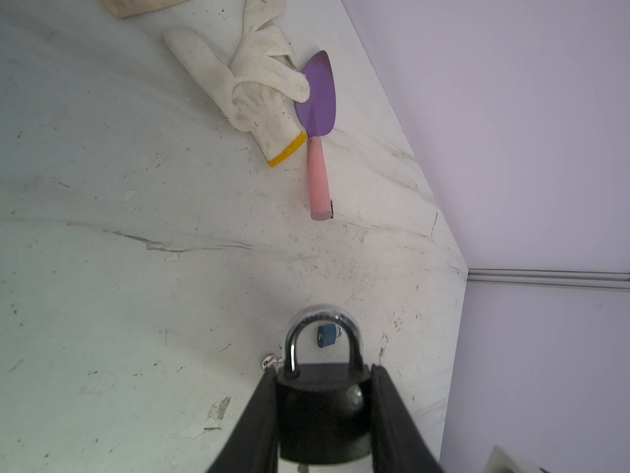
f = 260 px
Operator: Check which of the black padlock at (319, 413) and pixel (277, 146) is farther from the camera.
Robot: Pixel (277, 146).
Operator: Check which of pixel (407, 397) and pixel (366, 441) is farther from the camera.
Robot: Pixel (407, 397).
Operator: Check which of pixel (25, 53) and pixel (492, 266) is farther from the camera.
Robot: Pixel (492, 266).
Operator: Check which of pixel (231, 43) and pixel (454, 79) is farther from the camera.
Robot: Pixel (454, 79).
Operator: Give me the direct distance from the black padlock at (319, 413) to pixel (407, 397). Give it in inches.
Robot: Approximately 20.2 inches.
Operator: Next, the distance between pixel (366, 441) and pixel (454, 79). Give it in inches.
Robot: Approximately 21.0 inches.
